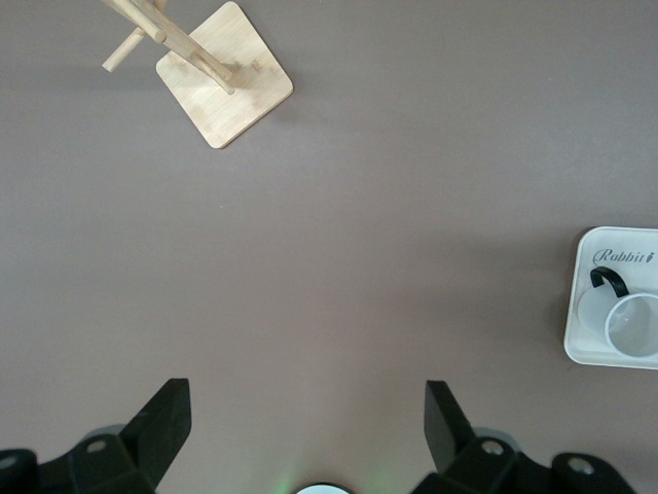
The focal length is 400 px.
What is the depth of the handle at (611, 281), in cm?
56.4
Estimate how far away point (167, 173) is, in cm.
65.2
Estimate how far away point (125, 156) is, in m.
0.654
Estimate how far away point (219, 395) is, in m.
0.707
